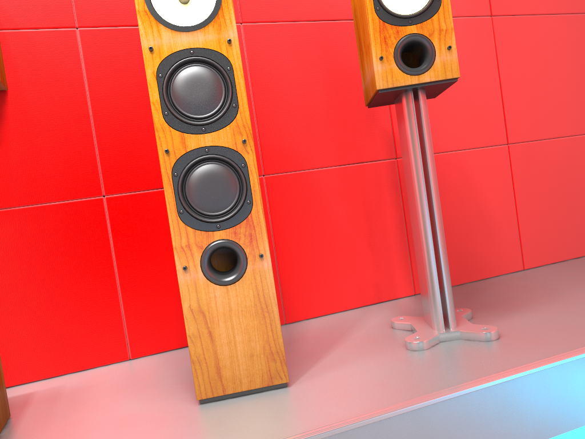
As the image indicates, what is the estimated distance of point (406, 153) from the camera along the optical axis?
4.37ft

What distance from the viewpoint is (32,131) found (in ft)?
4.76

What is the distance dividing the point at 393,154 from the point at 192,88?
37.4 inches

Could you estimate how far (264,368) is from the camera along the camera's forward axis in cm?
111

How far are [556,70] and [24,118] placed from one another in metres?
1.96

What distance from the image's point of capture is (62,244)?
147cm

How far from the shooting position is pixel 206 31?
1.08m

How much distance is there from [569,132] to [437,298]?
48.6 inches

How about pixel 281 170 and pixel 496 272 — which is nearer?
pixel 281 170

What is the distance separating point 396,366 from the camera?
1156 mm

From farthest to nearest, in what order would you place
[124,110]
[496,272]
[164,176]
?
[496,272]
[124,110]
[164,176]

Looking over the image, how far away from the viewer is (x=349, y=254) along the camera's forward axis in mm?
1764

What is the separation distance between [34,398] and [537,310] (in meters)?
1.38

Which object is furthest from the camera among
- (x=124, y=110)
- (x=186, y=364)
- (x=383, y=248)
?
(x=383, y=248)

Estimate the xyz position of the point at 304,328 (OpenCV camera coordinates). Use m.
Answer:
(0.04, 0.35, 1.60)

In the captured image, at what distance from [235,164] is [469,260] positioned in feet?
3.88

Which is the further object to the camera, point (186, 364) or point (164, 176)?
point (186, 364)

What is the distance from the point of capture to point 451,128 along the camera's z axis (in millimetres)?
1901

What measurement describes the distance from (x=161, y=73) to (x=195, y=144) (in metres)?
0.16

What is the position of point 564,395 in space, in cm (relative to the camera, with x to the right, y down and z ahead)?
(56, 37, 105)

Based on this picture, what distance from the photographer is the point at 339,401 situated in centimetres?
101

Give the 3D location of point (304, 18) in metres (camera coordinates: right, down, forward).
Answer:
(0.04, -0.68, 1.72)

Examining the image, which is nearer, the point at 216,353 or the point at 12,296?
the point at 216,353
